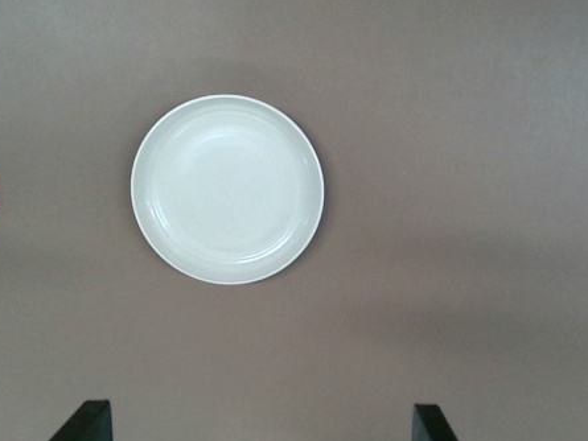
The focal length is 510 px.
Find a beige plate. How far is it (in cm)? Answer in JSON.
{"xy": [227, 188], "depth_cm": 54.6}
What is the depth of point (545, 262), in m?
0.574
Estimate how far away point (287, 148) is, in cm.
53.2
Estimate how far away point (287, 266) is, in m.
0.554
